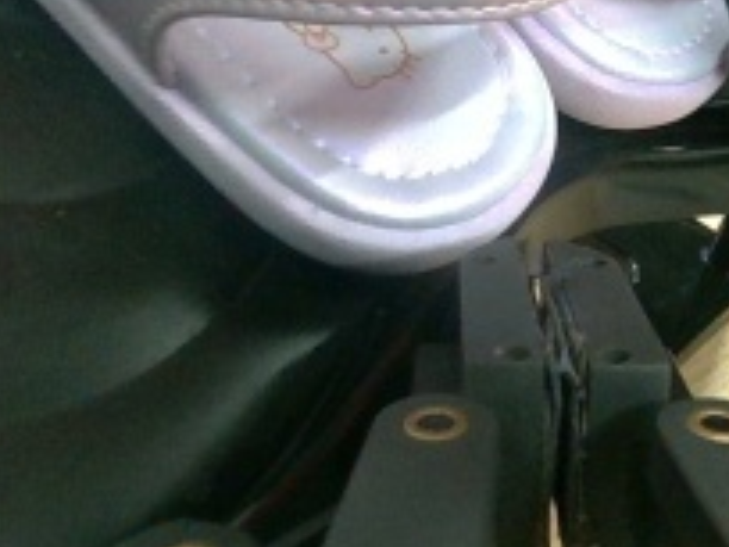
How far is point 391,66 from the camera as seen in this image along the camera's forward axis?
10.8cm

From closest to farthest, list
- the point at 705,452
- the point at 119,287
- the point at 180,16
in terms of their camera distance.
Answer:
the point at 705,452 → the point at 180,16 → the point at 119,287

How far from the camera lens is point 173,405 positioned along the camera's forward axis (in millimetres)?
105

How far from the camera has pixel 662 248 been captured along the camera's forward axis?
0.264 m

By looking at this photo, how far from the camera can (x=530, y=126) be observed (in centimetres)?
11.2

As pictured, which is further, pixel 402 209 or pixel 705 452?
pixel 402 209

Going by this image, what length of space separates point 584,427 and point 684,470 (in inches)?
0.60

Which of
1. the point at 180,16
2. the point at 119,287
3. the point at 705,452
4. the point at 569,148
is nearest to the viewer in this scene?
the point at 705,452

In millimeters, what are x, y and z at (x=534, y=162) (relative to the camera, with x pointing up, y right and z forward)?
(16, 24, 110)

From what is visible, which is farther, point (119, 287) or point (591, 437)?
point (119, 287)

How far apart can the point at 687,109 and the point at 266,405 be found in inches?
3.48

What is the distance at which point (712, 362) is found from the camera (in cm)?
24.3

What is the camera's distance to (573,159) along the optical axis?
0.433 ft

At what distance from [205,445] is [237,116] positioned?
42 millimetres

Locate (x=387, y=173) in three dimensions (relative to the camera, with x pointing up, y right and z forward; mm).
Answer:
(13, 3, 102)

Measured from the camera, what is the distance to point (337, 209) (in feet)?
0.323

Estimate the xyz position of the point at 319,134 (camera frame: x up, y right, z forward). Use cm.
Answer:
(1.7, -0.5, 10.1)

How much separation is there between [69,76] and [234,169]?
37 mm

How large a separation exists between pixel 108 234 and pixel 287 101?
3.3cm

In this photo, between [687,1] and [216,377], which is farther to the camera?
[687,1]

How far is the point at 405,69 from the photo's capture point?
0.109 meters

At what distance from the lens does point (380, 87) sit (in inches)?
4.18

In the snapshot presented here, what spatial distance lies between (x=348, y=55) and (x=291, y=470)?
55 mm
